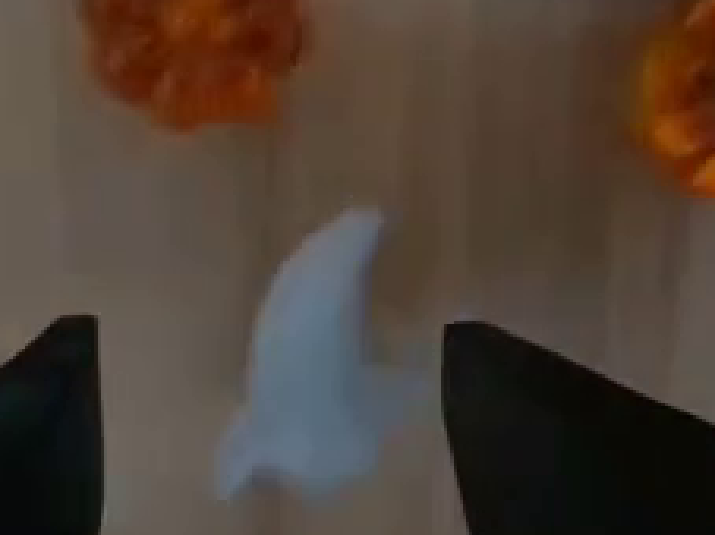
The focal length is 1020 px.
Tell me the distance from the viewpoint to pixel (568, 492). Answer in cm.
8.6 cm

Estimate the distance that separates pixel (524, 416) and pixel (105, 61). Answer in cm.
5.3 cm

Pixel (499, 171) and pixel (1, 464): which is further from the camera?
pixel (499, 171)

